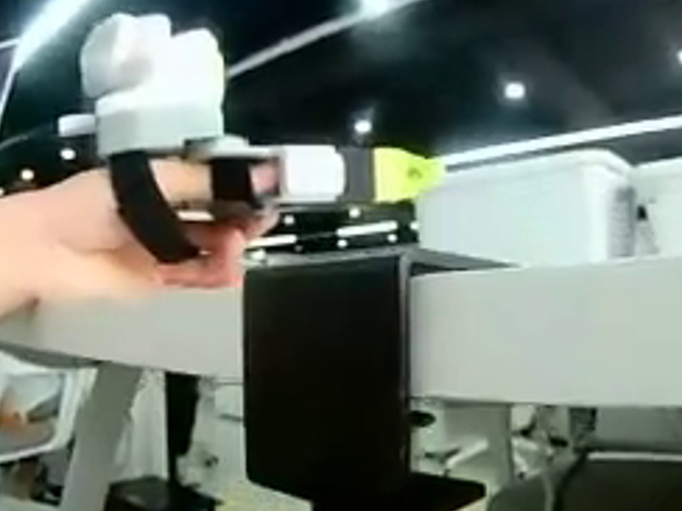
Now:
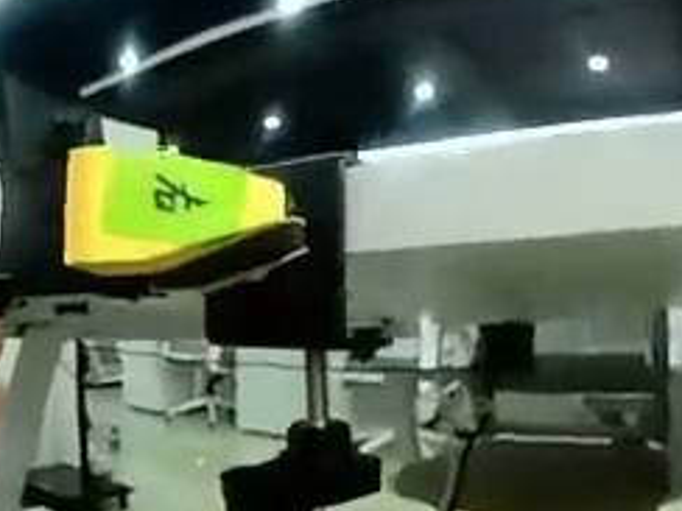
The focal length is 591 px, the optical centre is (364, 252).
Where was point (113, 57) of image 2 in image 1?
hidden
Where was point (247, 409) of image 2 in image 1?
hidden
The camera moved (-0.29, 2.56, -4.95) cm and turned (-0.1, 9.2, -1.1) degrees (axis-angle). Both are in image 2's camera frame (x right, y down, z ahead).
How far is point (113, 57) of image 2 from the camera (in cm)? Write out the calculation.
In image 1: hidden, so can't triangulate
Estimated depth ≈ 421.1 cm
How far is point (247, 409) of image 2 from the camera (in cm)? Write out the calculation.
In image 1: hidden, so can't triangulate
Estimated depth ≈ 307.9 cm
